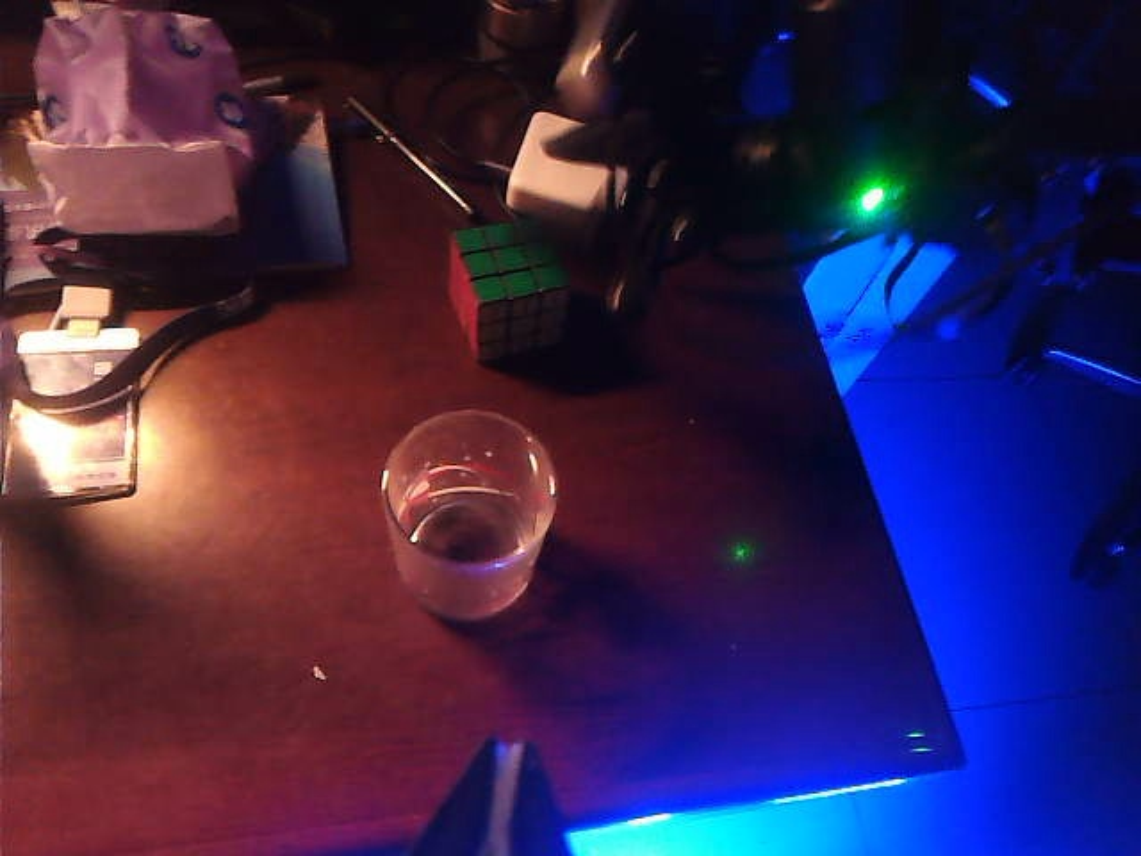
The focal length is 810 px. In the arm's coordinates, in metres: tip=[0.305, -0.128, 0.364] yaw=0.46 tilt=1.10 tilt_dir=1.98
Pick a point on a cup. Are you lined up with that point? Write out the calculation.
Cup: pixel (469, 477)
Going straight down, the gripper lands: below the image
Error right in the image ≈ -0.025 m
Error up in the image ≈ 0.201 m
Image right, in the arm's axes = (cos(yaw), sin(yaw)) = (cos(0.46), sin(0.46)) = (0.896, 0.444)
Image up, in the arm's axes = (-sin(yaw), cos(yaw)) = (-0.444, 0.896)
Move = error right × image right + error up × image up = -0.025 × (0.896, 0.444) + 0.201 × (-0.444, 0.896) = (-0.112, 0.169) m
Goal = tip + move = (0.305, -0.128) + (-0.112, 0.169) = (0.193, 0.041) m
Length of the move = √((-0.112)² + 0.169²) = 0.203 m
Lined up (within 0.02 m)? 0.203 ≥ 0.02, so no
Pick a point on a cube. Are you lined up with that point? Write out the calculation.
Cube: pixel (505, 275)
Going straight down, the gripper lands: below the image
Error right in the image ≈ -0.016 m
Error up in the image ≈ 0.319 m
Image right, in the arm's axes = (cos(yaw), sin(yaw)) = (cos(0.46), sin(0.46)) = (0.896, 0.444)
Image up, in the arm's axes = (-sin(yaw), cos(yaw)) = (-0.444, 0.896)
Move = error right × image right + error up × image up = -0.016 × (0.896, 0.444) + 0.319 × (-0.444, 0.896) = (-0.156, 0.279) m
Goal = tip + move = (0.305, -0.128) + (-0.156, 0.279) = (0.149, 0.151) m
Length of the move = √((-0.156)² + 0.279²) = 0.320 m
Lined up (within 0.02 m)? 0.320 ≥ 0.02, so no
